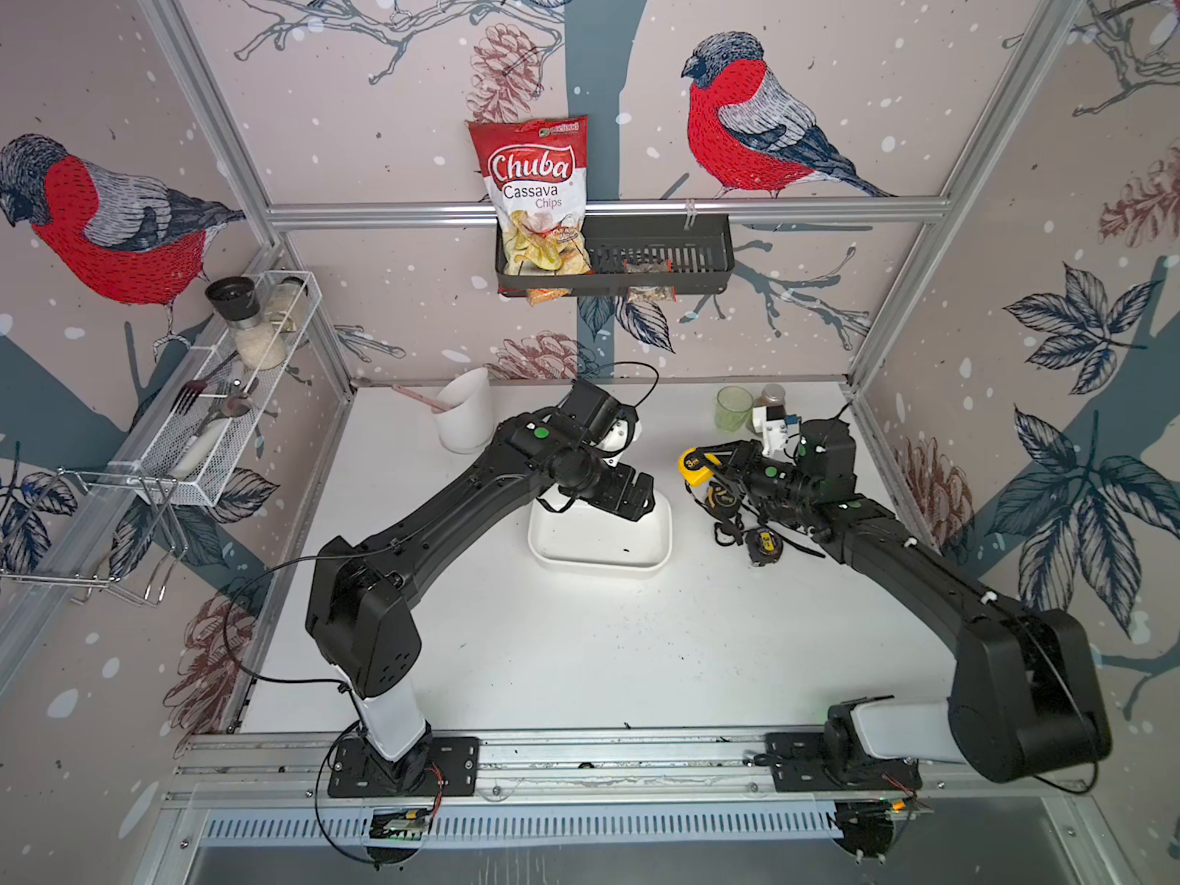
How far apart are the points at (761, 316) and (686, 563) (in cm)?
58.2
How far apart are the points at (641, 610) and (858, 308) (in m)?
0.809
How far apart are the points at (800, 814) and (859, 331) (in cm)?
94.7
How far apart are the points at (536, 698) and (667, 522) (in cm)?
35.0
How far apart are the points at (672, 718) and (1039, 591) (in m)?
0.576
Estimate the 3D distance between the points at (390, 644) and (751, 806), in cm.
58.3
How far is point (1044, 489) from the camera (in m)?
0.786
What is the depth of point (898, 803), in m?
0.709
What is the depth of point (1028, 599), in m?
0.818
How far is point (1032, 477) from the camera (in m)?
0.802
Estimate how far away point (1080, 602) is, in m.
0.731
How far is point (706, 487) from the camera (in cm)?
102.7
